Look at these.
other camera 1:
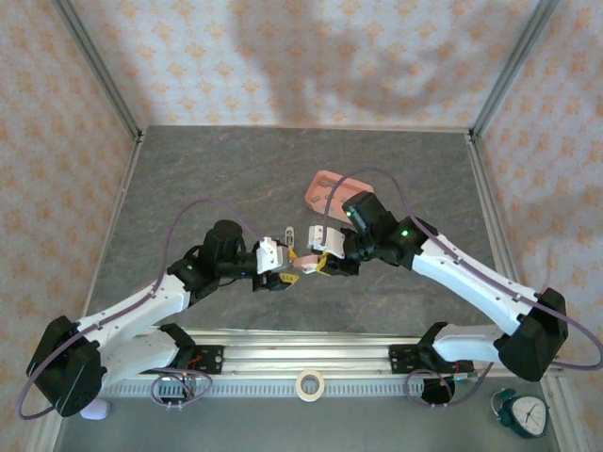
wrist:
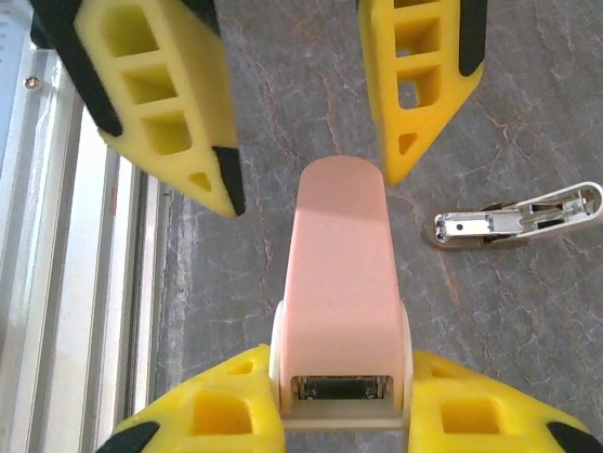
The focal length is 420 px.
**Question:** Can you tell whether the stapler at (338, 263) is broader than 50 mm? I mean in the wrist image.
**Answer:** No

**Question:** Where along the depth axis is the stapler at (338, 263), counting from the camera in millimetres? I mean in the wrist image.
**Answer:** 86

